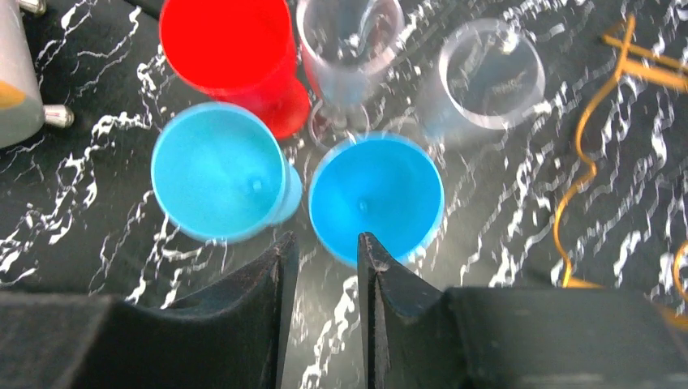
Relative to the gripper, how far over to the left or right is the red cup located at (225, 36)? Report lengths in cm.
8.1 centimetres to the left
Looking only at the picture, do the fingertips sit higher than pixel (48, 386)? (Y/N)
Y
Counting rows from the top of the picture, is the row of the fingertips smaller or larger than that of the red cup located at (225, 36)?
larger
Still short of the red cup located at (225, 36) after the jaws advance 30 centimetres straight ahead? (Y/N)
N
